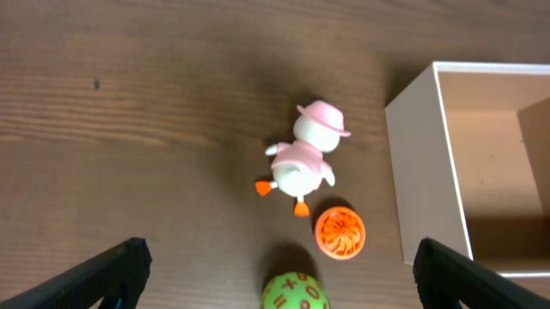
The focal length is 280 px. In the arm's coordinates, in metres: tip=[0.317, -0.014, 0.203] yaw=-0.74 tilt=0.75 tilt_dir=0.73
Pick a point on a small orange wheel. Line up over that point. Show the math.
Small orange wheel: at (340, 236)
Spot straight below the gripper: (257, 243)
Error right in the image ≈ 0.083 m
Error up in the image ≈ 0.008 m
Image right, in the arm's axes = (cos(yaw), sin(yaw)) = (cos(-0.74), sin(-0.74)) = (0.738, -0.674)
Image up, in the arm's axes = (-sin(yaw), cos(yaw)) = (0.674, 0.738)
Move = error right × image right + error up × image up = 0.083 × (0.738, -0.674) + 0.008 × (0.674, 0.738) = (0.067, -0.050) m
New position = tip + move = (0.317, -0.014) + (0.067, -0.050) = (0.384, -0.064) m
Distance to move = √(0.067² + (-0.050)²) = 0.084 m
Already lined up (within 0.02 m)? 0.084 ≥ 0.02, so no
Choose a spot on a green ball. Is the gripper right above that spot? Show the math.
Green ball: at (293, 291)
Spot straight below the gripper: (257, 243)
Error right in the image ≈ 0.030 m
Error up in the image ≈ -0.037 m
Image right, in the arm's axes = (cos(yaw), sin(yaw)) = (cos(-0.74), sin(-0.74)) = (0.738, -0.674)
Image up, in the arm's axes = (-sin(yaw), cos(yaw)) = (0.674, 0.738)
Move = error right × image right + error up × image up = 0.030 × (0.738, -0.674) + (-0.037) × (0.674, 0.738) = (-0.003, -0.048) m
New position = tip + move = (0.317, -0.014) + (-0.003, -0.048) = (0.314, -0.062) m
Distance to move = √((-0.003)² + (-0.048)²) = 0.048 m
Lined up (within 0.02 m)? 0.048 ≥ 0.02, so no
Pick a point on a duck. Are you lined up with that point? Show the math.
Duck: at (301, 168)
Spot straight below the gripper: (257, 243)
Error right in the image ≈ 0.039 m
Error up in the image ≈ 0.071 m
Image right, in the arm's axes = (cos(yaw), sin(yaw)) = (cos(-0.74), sin(-0.74)) = (0.738, -0.674)
Image up, in the arm's axes = (-sin(yaw), cos(yaw)) = (0.674, 0.738)
Move = error right × image right + error up × image up = 0.039 × (0.738, -0.674) + 0.071 × (0.674, 0.738) = (0.077, 0.026) m
New position = tip + move = (0.317, -0.014) + (0.077, 0.026) = (0.394, 0.012) m
Distance to move = √(0.077² + 0.026²) = 0.081 m
Lined up (within 0.02 m)? 0.081 ≥ 0.02, so no
